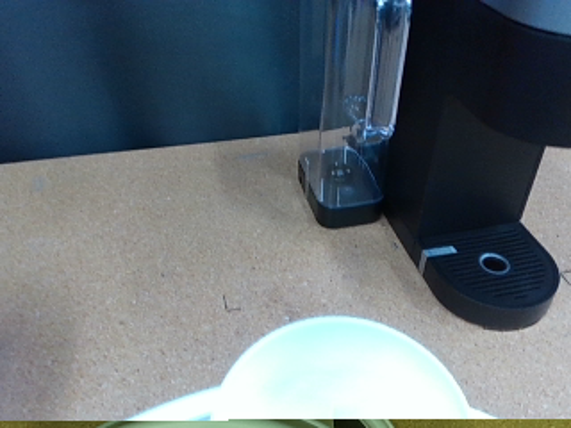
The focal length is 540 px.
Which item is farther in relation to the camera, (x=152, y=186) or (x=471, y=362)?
(x=152, y=186)

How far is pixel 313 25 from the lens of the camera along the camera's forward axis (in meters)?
0.515

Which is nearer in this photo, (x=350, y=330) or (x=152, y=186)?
(x=350, y=330)

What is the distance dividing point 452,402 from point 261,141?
2.042 feet

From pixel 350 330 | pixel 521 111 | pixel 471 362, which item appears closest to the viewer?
pixel 350 330

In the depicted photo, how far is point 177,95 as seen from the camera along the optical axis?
709 millimetres

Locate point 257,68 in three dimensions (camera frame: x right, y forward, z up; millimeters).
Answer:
(-47, 708, 188)

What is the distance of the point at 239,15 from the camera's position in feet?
2.174

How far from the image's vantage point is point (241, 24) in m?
0.669

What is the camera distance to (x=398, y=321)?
0.507m

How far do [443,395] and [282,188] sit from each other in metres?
0.519

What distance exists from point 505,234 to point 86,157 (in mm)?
521

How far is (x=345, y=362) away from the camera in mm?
186

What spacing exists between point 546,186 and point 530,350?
0.881 ft

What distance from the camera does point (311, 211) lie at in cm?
63.5

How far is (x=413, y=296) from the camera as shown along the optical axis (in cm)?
53.2

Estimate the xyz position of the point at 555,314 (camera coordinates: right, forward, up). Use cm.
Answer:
(24.5, 51.7, -9.5)

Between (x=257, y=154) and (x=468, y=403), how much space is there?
415 millimetres

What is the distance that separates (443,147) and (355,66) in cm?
10.5

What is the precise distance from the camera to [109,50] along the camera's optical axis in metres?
0.660

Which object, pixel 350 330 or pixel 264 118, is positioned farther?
pixel 264 118

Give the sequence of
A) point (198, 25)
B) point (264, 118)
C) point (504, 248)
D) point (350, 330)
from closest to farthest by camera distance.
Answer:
point (350, 330)
point (504, 248)
point (198, 25)
point (264, 118)

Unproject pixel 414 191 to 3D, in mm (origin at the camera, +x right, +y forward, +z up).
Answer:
(119, 540, 22)
